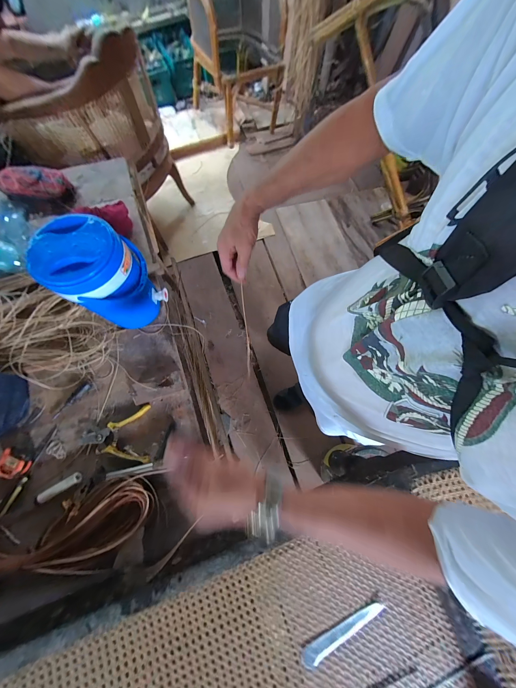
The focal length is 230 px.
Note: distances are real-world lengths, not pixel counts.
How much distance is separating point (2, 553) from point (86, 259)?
0.659 m

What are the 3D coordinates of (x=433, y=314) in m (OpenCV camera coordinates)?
(0.151, -0.025, 0.196)

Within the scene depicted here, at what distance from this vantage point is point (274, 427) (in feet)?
4.066

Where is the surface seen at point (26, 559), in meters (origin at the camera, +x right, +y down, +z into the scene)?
(-0.490, 0.457, 0.485)

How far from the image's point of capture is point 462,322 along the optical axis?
177 mm

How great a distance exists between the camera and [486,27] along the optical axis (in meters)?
0.166

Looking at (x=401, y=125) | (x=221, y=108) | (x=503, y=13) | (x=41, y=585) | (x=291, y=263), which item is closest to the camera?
(x=503, y=13)

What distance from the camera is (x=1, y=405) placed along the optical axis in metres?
0.543

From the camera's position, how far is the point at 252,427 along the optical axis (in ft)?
3.978

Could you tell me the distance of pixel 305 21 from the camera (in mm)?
1175

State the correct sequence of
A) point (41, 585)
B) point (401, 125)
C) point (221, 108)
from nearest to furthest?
point (401, 125)
point (41, 585)
point (221, 108)

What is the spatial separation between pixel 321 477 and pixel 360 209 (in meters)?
1.708

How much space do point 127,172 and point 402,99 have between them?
98.2cm

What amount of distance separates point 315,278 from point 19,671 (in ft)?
5.149

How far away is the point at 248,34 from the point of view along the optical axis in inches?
59.25

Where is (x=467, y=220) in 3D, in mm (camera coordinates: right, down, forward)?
(144, -85, 157)

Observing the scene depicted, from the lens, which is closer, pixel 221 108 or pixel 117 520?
pixel 117 520

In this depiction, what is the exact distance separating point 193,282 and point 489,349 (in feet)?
4.626

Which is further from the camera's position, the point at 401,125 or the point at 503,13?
the point at 401,125

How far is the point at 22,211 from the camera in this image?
76.6cm

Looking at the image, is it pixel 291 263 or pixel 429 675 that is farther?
pixel 291 263

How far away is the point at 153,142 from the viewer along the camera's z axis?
3.634ft

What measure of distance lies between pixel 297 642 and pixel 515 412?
579 mm
